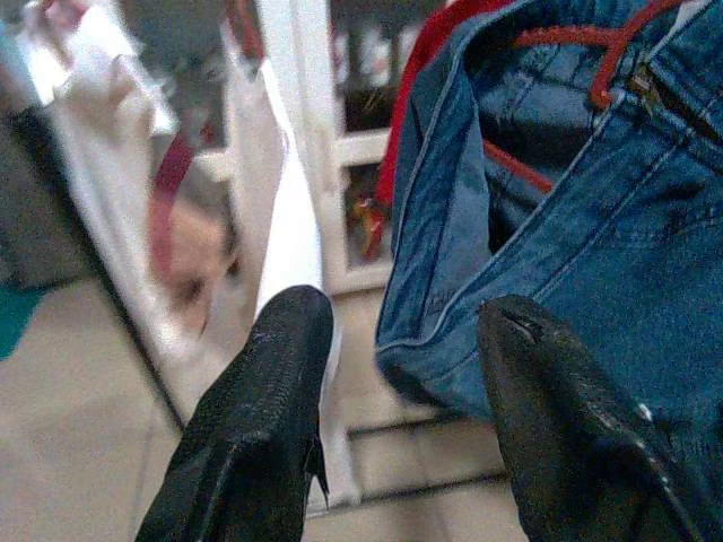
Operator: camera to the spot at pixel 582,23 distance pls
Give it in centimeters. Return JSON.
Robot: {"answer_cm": 26.7}
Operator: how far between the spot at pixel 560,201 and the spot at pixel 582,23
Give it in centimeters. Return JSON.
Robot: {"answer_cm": 11.6}
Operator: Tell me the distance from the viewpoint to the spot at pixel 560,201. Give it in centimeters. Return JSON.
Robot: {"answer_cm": 23.9}
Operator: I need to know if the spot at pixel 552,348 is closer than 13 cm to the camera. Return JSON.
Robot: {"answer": true}
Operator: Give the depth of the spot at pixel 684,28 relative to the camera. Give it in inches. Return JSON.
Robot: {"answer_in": 7.5}
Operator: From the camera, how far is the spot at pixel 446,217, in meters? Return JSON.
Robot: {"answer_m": 0.324}
